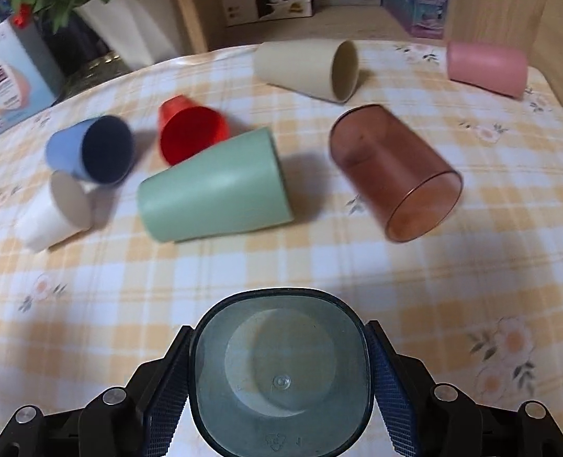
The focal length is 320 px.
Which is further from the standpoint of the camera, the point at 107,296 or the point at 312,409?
the point at 107,296

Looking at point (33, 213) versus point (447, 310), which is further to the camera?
point (33, 213)

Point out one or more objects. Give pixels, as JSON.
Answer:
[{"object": "clear dark teal cup", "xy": [280, 377]}]

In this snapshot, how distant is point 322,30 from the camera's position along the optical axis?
51.4cm

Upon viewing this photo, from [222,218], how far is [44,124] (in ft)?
1.53

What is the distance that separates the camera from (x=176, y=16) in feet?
1.30

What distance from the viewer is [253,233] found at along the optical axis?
25.5 centimetres

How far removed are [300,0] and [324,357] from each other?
0.66 meters

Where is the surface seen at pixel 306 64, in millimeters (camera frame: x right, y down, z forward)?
(26, -169, 301)

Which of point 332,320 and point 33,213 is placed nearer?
point 332,320

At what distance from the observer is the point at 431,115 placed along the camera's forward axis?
1.046 feet

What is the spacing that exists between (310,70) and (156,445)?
327mm

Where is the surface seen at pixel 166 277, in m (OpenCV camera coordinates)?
(-0.091, 0.038, 0.242)

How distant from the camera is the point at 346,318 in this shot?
101 millimetres

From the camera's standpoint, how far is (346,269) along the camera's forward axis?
231 millimetres

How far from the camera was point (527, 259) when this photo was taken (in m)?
0.22

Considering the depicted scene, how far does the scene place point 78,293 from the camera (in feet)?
0.80

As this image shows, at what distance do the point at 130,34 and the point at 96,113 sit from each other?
0.430ft
